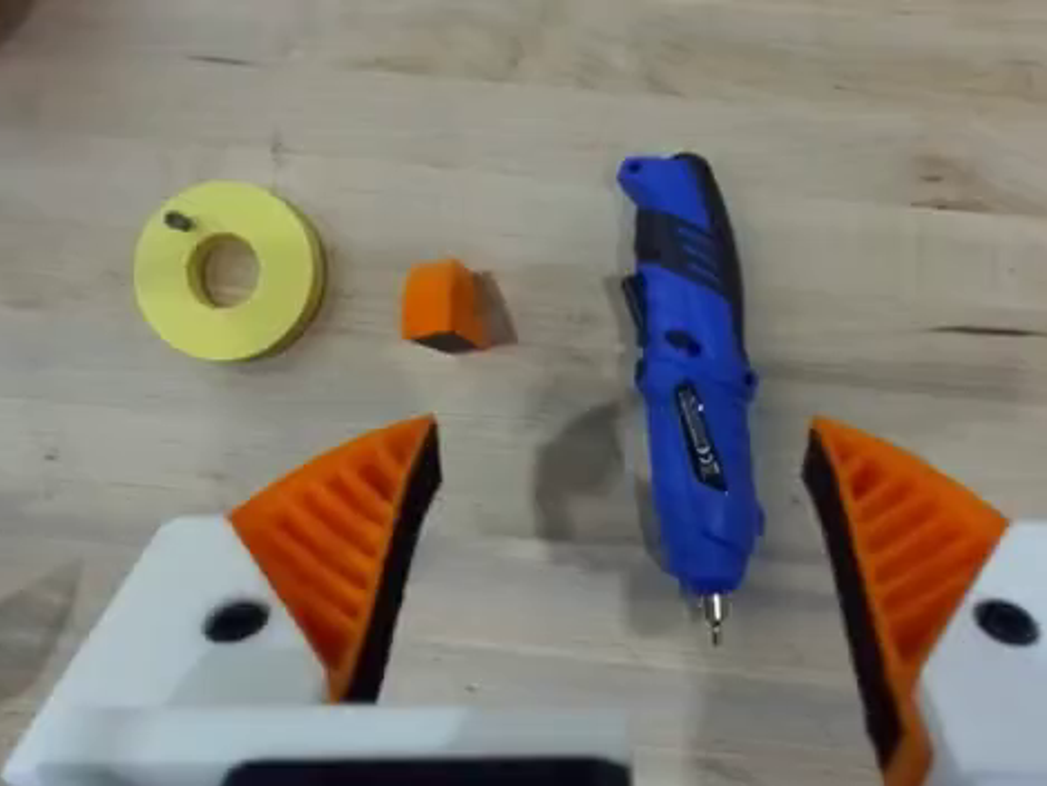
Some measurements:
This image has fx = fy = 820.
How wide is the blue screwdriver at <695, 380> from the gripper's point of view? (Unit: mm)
roughly 50 mm

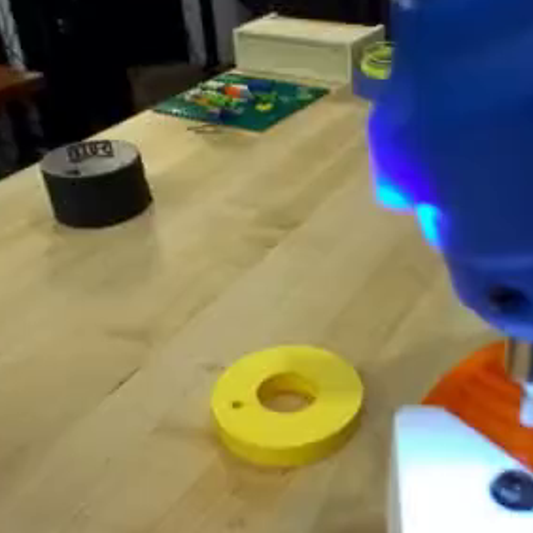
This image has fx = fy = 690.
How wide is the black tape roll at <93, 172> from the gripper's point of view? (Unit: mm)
roughly 82 mm

